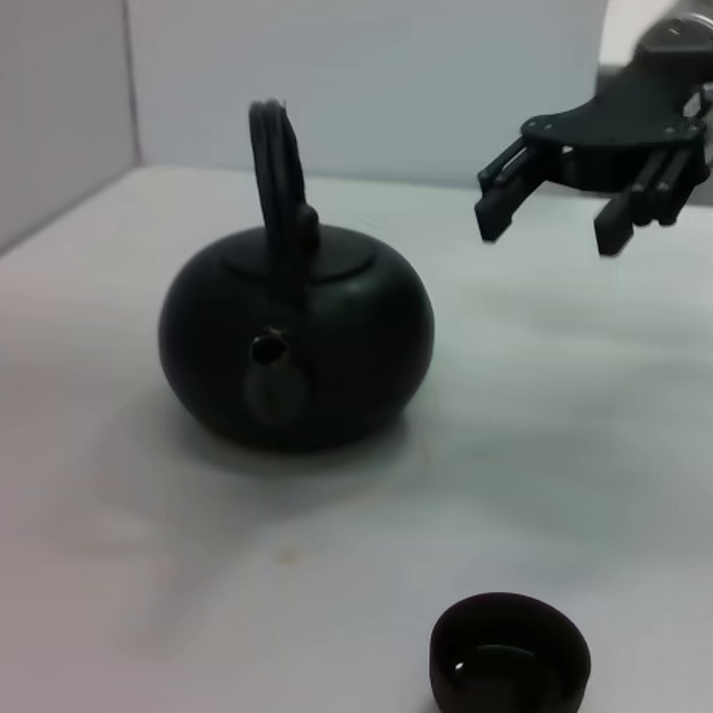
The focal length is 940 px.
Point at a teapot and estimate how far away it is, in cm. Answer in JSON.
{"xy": [295, 343], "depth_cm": 38.9}
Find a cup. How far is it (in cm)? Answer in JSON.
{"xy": [512, 657], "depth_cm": 32.5}
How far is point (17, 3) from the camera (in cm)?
64.2
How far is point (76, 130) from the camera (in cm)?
73.9
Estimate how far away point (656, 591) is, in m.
0.368
